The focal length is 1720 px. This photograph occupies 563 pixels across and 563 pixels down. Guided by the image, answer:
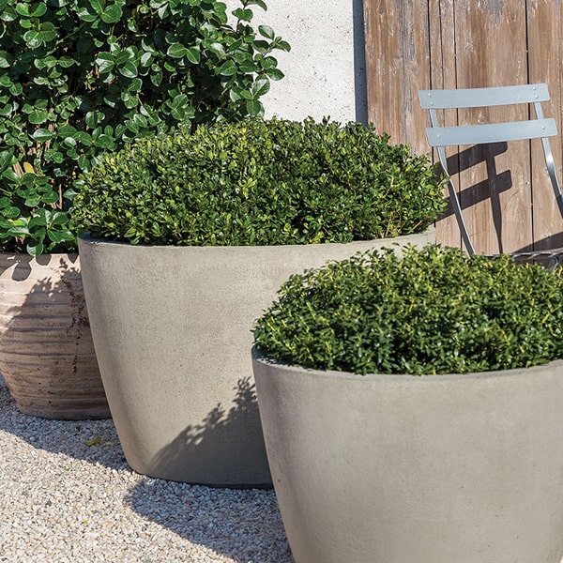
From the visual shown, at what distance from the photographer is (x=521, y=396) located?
12.9 feet

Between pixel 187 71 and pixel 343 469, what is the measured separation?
355 centimetres

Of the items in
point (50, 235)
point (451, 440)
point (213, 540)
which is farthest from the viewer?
point (50, 235)

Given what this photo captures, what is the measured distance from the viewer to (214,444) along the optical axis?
577 cm

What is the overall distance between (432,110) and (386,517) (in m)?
3.91

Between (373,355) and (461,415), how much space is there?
0.93 ft

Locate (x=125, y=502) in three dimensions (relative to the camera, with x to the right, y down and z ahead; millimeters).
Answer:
(-524, 742, 5785)

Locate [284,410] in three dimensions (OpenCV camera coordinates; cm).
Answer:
(1, 32, 422)

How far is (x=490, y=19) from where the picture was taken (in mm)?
7940

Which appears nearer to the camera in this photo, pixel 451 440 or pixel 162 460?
pixel 451 440

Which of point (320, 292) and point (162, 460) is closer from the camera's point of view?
point (320, 292)

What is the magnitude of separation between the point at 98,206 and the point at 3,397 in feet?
8.56

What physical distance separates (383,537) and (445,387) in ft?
1.47

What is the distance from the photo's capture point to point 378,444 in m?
3.98

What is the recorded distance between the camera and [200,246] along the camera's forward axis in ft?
18.1

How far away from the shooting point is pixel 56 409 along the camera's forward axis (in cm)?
751

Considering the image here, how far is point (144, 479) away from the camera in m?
6.11

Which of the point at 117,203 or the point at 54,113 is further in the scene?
the point at 54,113

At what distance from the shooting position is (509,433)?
3.96 metres

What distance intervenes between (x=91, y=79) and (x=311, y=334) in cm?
344

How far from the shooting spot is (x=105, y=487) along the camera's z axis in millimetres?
6045

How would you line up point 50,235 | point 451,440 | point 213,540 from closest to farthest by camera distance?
point 451,440
point 213,540
point 50,235

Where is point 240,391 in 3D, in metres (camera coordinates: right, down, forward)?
(-0.13, 0.36, 5.63)
